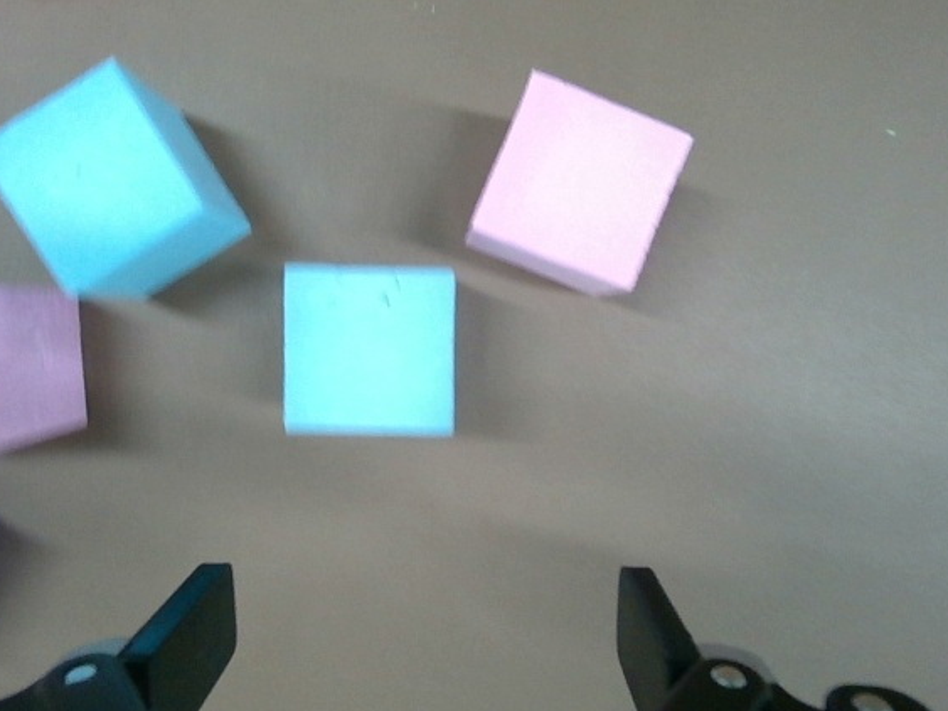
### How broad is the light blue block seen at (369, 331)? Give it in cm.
I'd put it at 6.0 centimetres.

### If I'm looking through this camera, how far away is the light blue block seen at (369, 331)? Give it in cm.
Looks like 23.3 centimetres.

